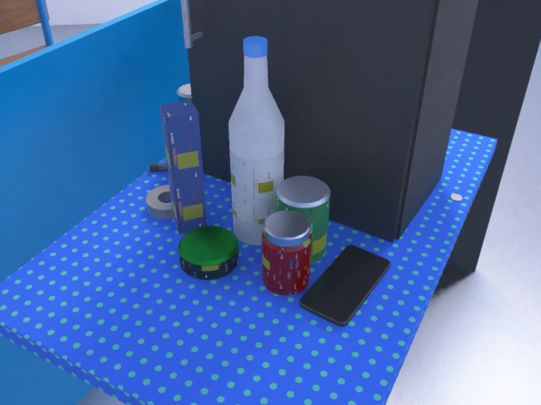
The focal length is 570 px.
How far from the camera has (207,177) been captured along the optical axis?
99.5cm

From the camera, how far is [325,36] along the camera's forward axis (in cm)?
73.2

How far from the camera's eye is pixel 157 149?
1.351 metres

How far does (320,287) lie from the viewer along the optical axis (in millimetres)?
765

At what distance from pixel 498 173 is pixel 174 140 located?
105.8cm

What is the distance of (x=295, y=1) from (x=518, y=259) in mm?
1357

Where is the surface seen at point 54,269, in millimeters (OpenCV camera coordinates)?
(-307, 95, 804)

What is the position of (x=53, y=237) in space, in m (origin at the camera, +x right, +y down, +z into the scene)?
(-0.432, 0.070, 1.127)

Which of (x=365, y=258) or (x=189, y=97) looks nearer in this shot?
(x=365, y=258)

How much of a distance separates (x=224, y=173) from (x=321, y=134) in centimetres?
22.2

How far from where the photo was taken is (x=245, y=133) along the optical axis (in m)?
0.739

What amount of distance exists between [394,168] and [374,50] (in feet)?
0.542

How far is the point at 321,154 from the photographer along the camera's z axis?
0.835 m

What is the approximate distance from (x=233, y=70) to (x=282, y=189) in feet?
0.678

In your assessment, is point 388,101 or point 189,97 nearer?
point 388,101

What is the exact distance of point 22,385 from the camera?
1.172 meters

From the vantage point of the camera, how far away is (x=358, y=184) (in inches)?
32.56

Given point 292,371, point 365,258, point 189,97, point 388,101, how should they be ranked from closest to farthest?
point 292,371
point 388,101
point 365,258
point 189,97

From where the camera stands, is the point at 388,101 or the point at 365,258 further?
the point at 365,258

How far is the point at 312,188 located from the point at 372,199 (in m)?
0.105

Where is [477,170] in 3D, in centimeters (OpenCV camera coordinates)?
(36.8, -5.7, 101.3)

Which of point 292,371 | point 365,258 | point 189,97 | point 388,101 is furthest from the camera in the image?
point 189,97

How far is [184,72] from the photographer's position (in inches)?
53.48
